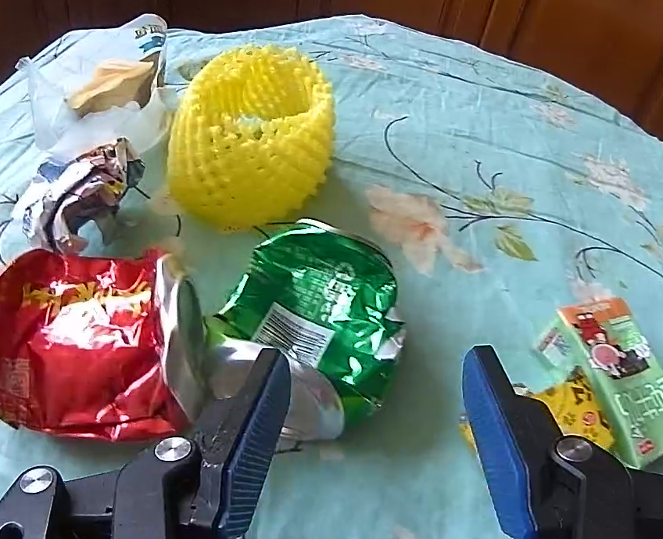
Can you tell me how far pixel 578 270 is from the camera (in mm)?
264

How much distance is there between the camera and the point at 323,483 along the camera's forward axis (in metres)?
0.174

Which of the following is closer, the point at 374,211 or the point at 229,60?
the point at 229,60

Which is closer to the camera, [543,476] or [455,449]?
[543,476]

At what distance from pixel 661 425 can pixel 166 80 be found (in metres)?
0.382

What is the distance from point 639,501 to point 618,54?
0.953 m

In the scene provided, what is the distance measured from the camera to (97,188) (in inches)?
7.59

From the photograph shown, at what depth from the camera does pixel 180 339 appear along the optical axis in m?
0.153

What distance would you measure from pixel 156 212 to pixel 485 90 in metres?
0.300

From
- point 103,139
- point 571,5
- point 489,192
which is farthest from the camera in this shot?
point 571,5

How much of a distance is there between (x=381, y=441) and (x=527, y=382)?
0.256 feet

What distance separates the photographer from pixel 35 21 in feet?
2.854

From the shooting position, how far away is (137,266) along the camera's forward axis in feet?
0.606

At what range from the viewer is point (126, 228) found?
240mm

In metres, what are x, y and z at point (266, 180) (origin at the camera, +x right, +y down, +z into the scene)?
(-0.031, -0.042, 0.228)

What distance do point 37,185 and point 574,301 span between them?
0.291 meters

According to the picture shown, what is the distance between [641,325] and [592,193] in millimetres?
119

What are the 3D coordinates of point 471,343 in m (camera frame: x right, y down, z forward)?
(0.067, 0.036, 0.224)

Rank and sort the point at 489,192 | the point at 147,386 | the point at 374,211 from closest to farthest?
the point at 147,386, the point at 374,211, the point at 489,192

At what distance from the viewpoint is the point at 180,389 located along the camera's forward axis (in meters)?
0.151

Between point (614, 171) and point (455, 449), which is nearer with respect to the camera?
point (455, 449)

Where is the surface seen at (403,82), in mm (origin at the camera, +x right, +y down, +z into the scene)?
(58, -154, 376)

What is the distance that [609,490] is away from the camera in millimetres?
63
